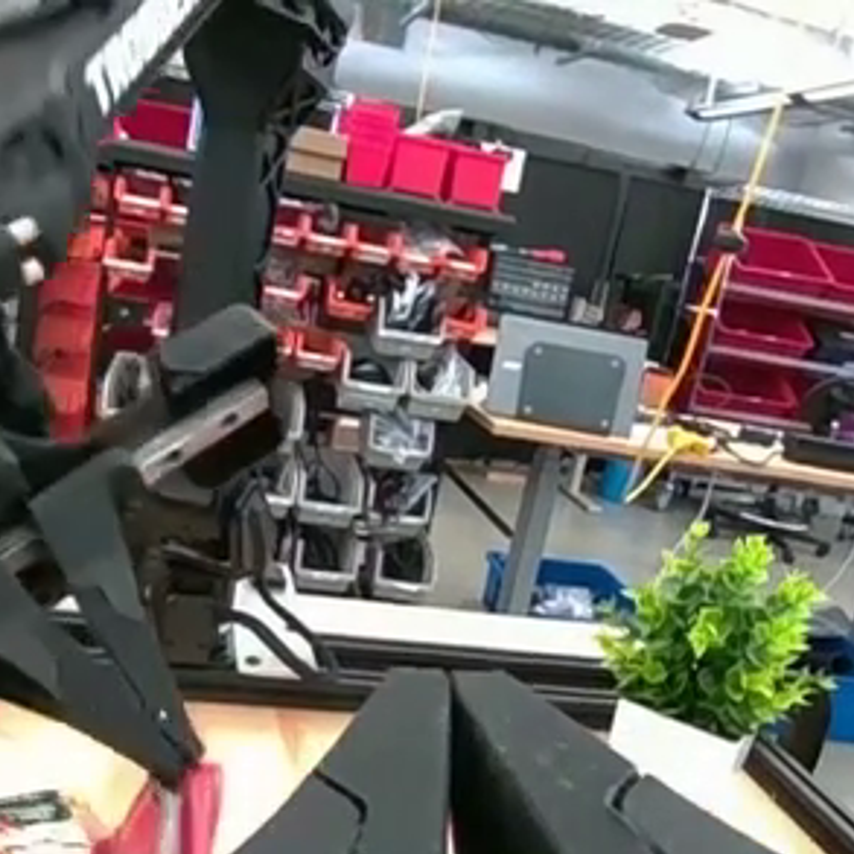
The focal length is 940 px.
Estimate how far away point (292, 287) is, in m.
2.07
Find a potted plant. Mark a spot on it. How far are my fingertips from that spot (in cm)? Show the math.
Where the fingertips would meet: pixel (443, 688), depth ~ 10.9 cm
Potted plant: pixel (706, 645), depth ~ 46.6 cm
Forward = object depth - fingertip depth = 46.6 - 10.9 = 35.7 cm
Right of the fingertips ~ 16.6 cm
Down from the fingertips ~ 4.0 cm
Distance = sqrt(forward**2 + right**2 + down**2) = sqrt(35.7**2 + 16.6**2 + 4.0**2) = 39.6 cm
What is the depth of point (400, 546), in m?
2.34
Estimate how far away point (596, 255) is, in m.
3.74
